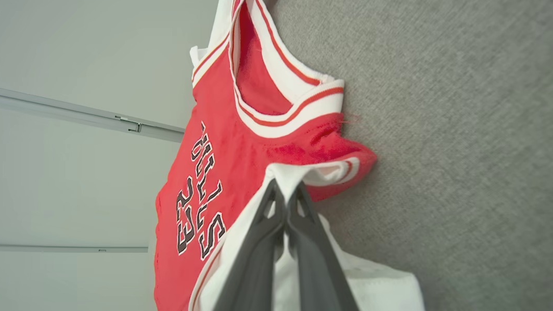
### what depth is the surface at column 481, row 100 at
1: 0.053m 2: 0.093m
2

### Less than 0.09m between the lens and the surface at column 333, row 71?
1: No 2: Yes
1

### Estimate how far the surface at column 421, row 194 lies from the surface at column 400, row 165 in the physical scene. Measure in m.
0.015m

